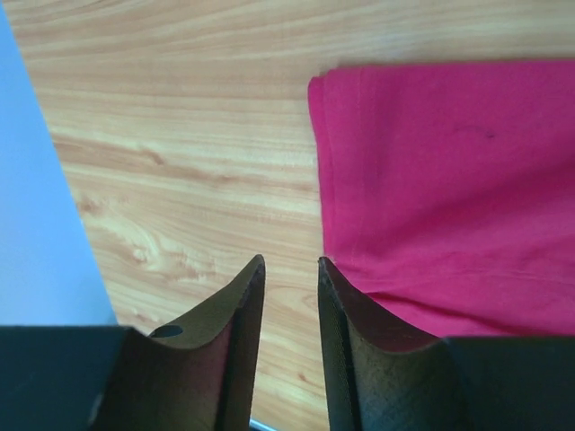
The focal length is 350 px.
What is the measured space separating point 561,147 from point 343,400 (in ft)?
0.433

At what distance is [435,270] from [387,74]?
0.101m

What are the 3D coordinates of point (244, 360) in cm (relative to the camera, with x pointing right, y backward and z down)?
(-1.2, -8.7, 3.5)

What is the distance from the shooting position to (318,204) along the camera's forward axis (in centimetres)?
19.9

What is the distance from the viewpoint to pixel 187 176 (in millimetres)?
234

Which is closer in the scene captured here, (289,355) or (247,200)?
(247,200)

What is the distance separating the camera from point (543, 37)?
0.412 feet

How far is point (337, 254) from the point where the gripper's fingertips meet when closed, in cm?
6.2

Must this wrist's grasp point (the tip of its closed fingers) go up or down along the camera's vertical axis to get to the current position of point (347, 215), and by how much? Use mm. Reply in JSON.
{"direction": "up", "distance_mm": 22}

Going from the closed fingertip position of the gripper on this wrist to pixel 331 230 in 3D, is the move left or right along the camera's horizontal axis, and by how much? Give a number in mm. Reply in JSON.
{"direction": "right", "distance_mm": 23}

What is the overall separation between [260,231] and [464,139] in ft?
0.423

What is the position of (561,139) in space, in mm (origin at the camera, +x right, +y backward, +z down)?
(105, -136, -31)

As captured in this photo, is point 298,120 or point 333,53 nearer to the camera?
point 333,53

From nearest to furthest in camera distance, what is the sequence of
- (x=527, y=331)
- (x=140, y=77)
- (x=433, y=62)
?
(x=433, y=62) → (x=527, y=331) → (x=140, y=77)

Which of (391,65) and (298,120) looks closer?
(391,65)

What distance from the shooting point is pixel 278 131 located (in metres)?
0.190

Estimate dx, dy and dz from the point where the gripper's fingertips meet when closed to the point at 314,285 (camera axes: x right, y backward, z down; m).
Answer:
(0.015, -0.078, 0.023)

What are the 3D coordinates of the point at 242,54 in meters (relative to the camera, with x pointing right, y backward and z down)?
(-0.026, -0.179, -0.084)

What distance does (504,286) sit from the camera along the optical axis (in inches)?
6.69

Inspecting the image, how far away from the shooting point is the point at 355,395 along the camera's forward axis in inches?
2.44

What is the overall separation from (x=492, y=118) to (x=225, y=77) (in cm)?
13.2

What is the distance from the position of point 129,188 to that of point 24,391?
10.22 inches

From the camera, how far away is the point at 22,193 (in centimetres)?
31.0

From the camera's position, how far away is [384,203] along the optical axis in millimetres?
180

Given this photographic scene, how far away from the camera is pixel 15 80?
272mm

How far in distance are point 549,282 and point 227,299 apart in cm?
15.1

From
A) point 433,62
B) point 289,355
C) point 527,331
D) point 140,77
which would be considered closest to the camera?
point 433,62
